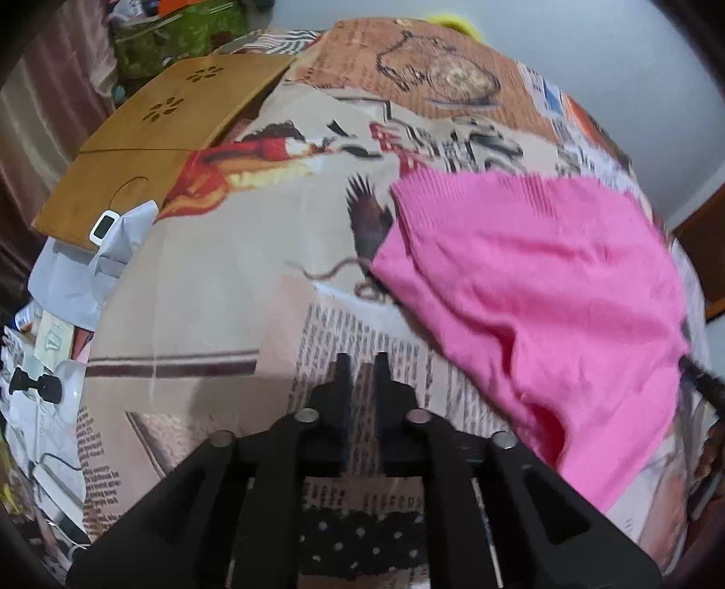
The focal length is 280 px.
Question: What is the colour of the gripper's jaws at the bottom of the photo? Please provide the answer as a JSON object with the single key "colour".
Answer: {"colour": "black"}

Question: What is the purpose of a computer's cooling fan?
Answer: A cooling fan moves air through the computer to carry heat away from its components.

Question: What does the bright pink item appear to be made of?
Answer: The bright pink item appears to be made of soft, ribbed fabric.

Question: I'd like to know the distance between the newspaper-print blanket @ column 218, row 290 and the spot at column 170, row 350. Report lengths in meters.
Answer: Close to 0.045 m.

Question: Checking: how far is the newspaper-print blanket @ column 218, row 290 from my camera right now? Report lengths in meters.
Answer: Roughly 0.139 m from the viewpoint.

Question: Looking at this photo, what's the depth of the spot at column 479, row 389? Report lengths in meters.
Answer: Roughly 0.127 m from the viewpoint.

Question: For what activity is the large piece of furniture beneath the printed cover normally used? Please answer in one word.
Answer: Sleeping

